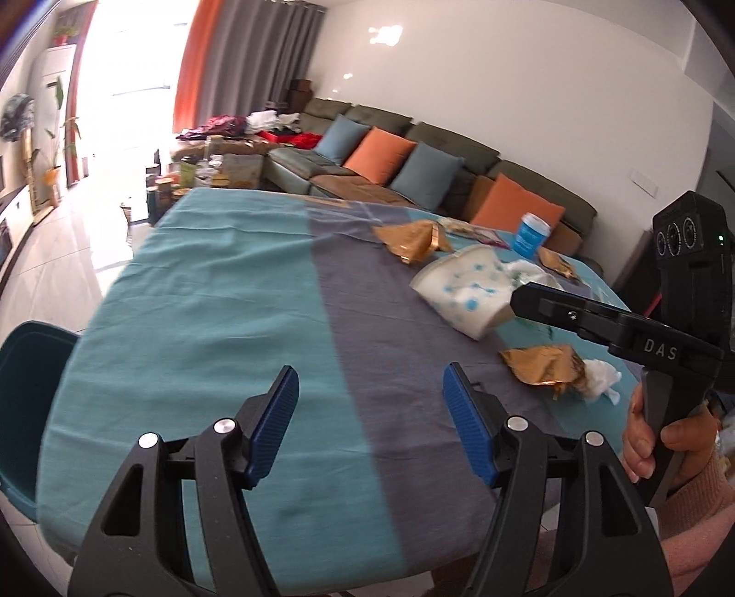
Question: I'm trying to figure out how much farther back point (515, 115) is than point (546, 373). Any idea? No need to be exact. Tell me briefly.
Answer: Around 120 cm, I think.

Question: I'm trying to figure out how much farther back point (543, 216) is than point (395, 457). Any idea? No need to be exact. Tell me briefly.
Answer: Around 105 cm, I think.

Question: I'm trying to figure out how much farther back point (594, 211) is than point (351, 428). Any idea? No need to be exact. Tell me briefly.
Answer: Around 102 cm, I think.

Question: Please tell me the depth of point (177, 120) as seen from the camera. No need to be exact. Tell me briefly.
Answer: 218 cm.

Question: If I drew a straight line from point (351, 428) to point (177, 120), how long would it be? No need to be exact. Answer in a sentence.
Answer: I get 366 cm.

Question: Give me the direct distance from point (594, 211) to point (546, 373). No need to be exact. Answer in a sentence.
Answer: It's about 156 cm.

